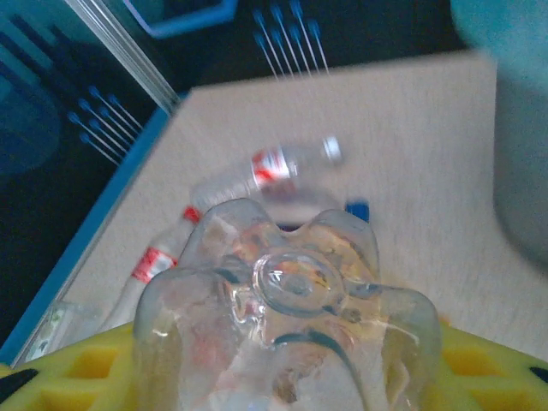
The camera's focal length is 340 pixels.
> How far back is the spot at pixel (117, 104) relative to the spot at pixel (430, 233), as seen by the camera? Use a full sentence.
Depth-wise, the spot at pixel (117, 104) exceeds the spot at pixel (430, 233) by 36.9 cm.
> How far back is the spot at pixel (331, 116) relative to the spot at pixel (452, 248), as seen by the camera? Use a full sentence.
Depth-wise, the spot at pixel (331, 116) exceeds the spot at pixel (452, 248) by 18.9 cm.
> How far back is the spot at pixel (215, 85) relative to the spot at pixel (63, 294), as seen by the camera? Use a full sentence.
Depth-wise, the spot at pixel (215, 85) exceeds the spot at pixel (63, 294) by 14.9 cm.
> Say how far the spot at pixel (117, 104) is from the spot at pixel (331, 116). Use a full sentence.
Measured point to point, the spot at pixel (117, 104) and the spot at pixel (331, 116) are 49.6 cm apart.
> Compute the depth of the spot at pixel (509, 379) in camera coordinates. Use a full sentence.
The distance from the camera to the spot at pixel (509, 379) comes out to 6.0 cm.
